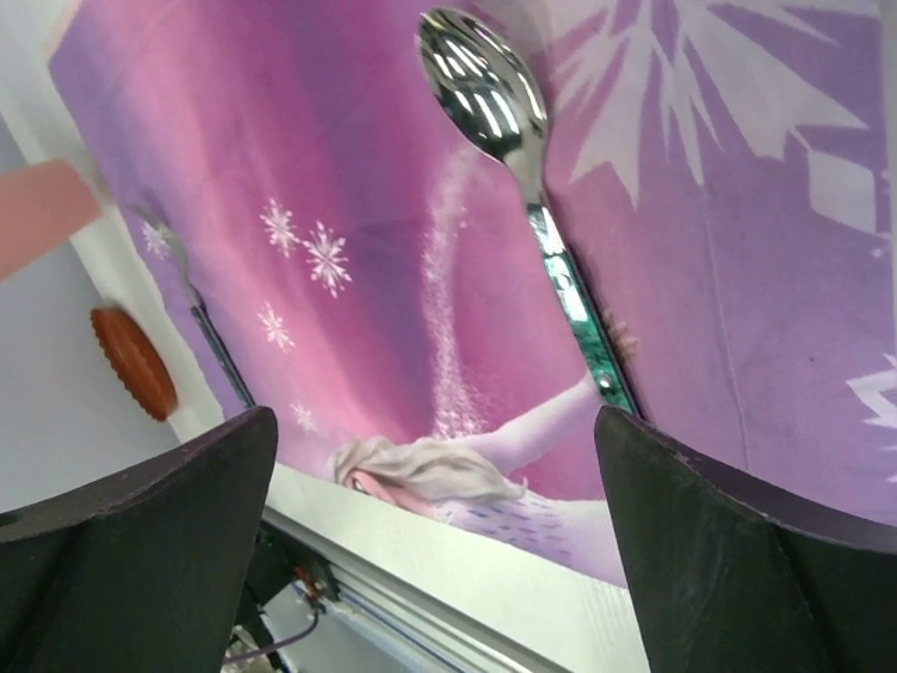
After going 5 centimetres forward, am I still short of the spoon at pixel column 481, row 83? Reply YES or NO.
YES

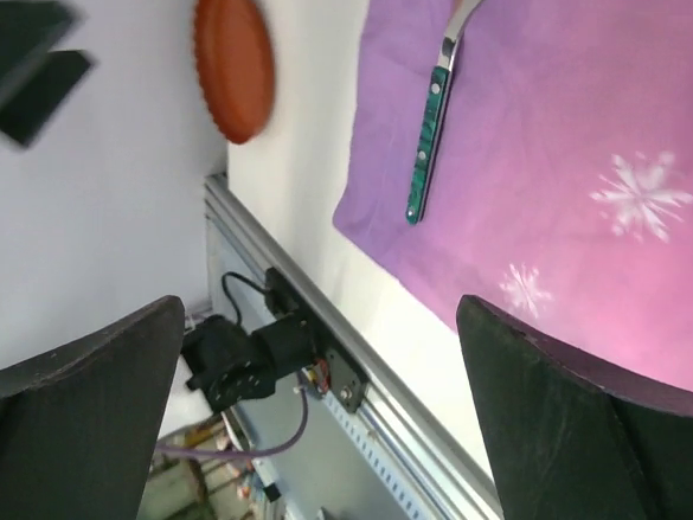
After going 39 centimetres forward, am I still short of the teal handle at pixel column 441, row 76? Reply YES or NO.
NO

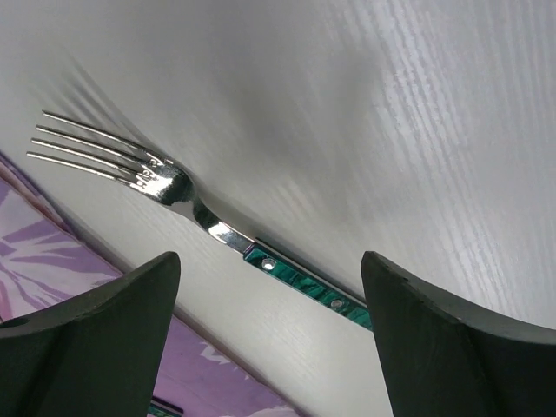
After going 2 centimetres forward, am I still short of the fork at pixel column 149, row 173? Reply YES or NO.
YES

